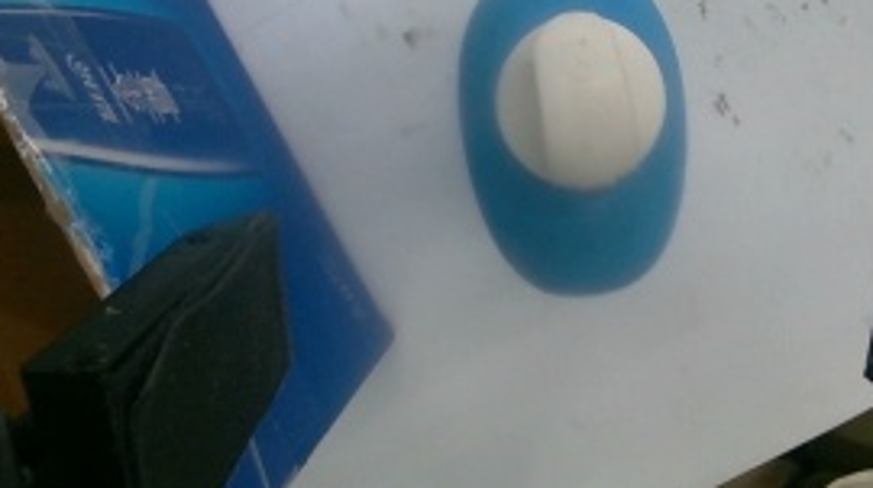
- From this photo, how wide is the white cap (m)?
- 0.032 m
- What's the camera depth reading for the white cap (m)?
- 0.128 m
